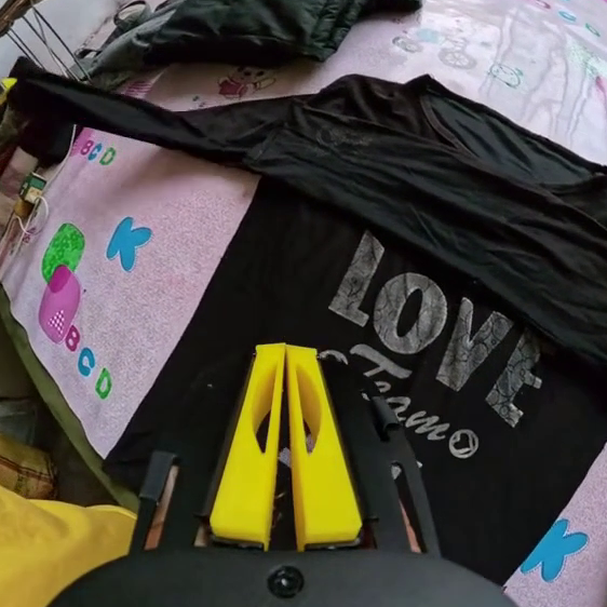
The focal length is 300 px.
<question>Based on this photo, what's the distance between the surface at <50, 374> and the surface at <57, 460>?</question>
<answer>69.3 inches</answer>
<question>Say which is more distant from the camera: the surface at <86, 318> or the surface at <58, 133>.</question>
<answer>the surface at <58, 133></answer>
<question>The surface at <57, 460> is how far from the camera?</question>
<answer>55.8 inches</answer>
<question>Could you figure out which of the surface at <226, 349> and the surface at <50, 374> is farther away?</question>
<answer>the surface at <50, 374></answer>
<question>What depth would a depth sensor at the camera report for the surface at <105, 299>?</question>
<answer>16.9 inches</answer>
